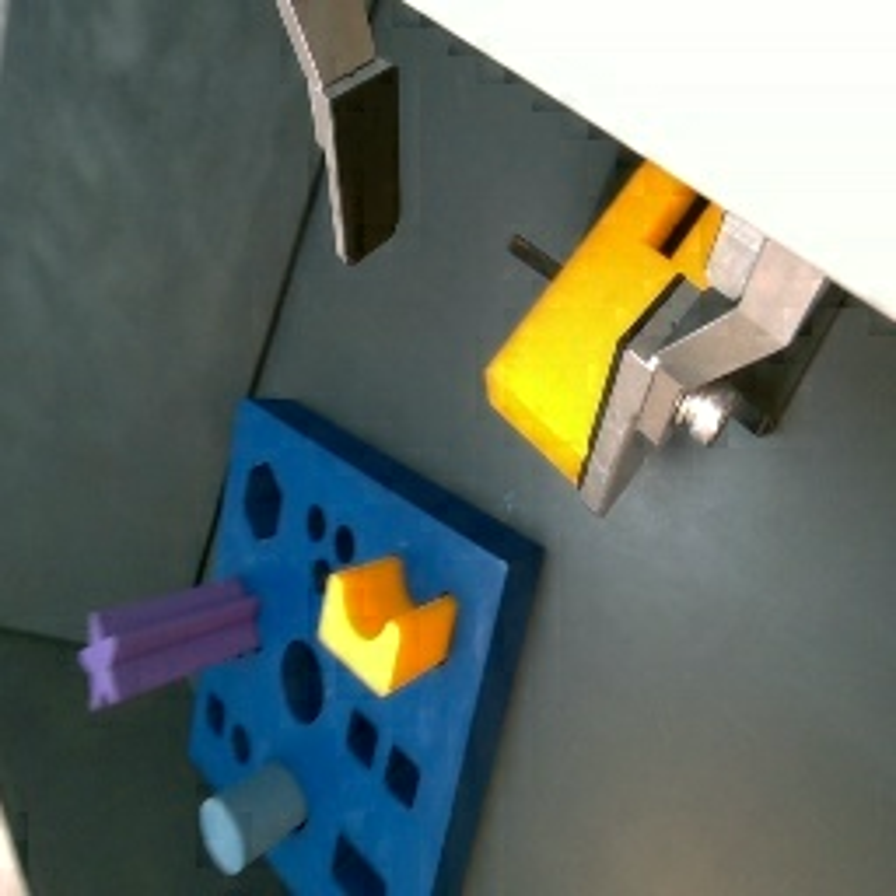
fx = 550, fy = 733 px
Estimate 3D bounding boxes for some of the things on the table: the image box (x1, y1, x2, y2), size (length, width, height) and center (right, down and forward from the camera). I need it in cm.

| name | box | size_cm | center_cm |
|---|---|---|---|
| yellow block | [318, 556, 458, 696] | [5.1, 3.1, 10.0] | [-1.6, 6.8, 31.2] |

